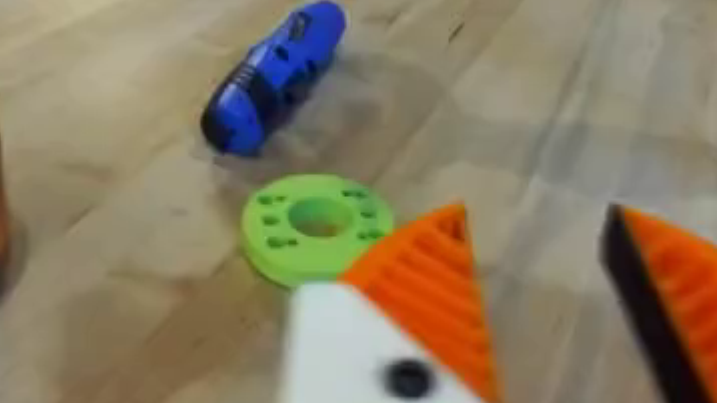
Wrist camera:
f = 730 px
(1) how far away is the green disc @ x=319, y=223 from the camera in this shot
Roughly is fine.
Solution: 44 centimeters
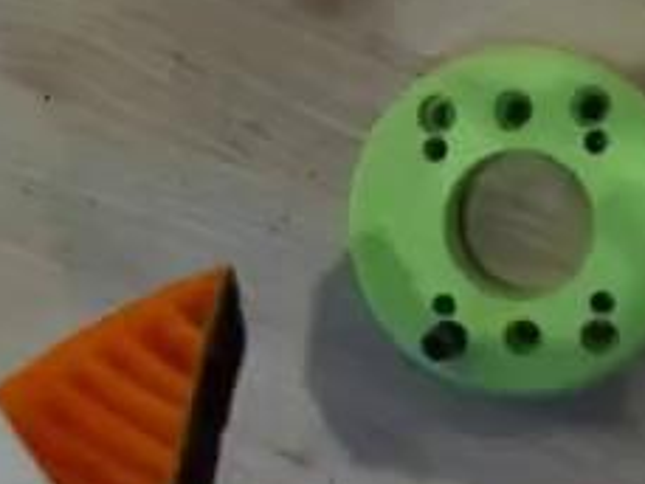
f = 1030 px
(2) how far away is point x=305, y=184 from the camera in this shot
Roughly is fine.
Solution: 29 centimeters
